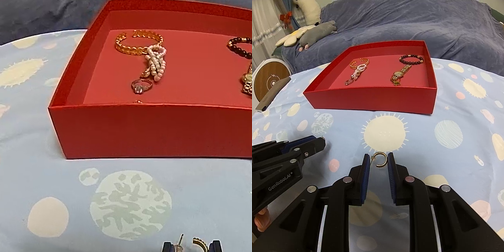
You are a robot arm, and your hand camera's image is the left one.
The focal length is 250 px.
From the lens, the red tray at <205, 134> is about 16.0 centimeters away.
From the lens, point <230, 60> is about 28.5 centimeters away.
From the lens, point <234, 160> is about 17.5 centimeters away.
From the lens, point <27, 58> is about 30.8 centimeters away.
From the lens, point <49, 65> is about 28.8 centimeters away.
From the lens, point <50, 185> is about 16.9 centimeters away.
